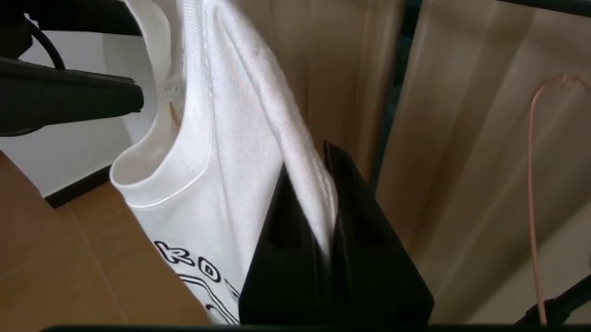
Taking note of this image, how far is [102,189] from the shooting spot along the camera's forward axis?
5.652ft

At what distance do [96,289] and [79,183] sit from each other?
61.5 centimetres

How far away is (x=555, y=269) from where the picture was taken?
0.604m

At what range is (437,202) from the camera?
823mm

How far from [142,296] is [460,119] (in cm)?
136.0

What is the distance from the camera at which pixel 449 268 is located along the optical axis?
0.927 m

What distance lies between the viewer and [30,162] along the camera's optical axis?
4.585 feet

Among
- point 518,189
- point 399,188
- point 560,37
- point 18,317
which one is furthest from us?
point 18,317

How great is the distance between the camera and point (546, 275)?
0.621 metres

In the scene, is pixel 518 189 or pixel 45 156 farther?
pixel 45 156

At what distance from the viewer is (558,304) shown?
382 mm

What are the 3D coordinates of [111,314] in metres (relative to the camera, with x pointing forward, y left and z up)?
(1.210, 0.752, -0.607)

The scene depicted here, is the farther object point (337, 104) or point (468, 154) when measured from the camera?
point (337, 104)

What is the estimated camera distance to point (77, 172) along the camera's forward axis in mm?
1561

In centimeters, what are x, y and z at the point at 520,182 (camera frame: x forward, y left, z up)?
(59.3, -45.8, -3.0)

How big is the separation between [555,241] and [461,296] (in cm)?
44.7

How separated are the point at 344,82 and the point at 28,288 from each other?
157.7cm

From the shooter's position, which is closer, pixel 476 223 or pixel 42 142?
pixel 476 223

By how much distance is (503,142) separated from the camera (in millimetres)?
556

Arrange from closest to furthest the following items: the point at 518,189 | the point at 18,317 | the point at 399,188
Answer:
the point at 518,189
the point at 399,188
the point at 18,317

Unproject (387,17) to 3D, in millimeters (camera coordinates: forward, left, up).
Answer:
(579, -184, 296)

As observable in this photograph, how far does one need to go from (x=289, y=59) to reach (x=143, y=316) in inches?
45.69

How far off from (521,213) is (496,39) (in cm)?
37.3
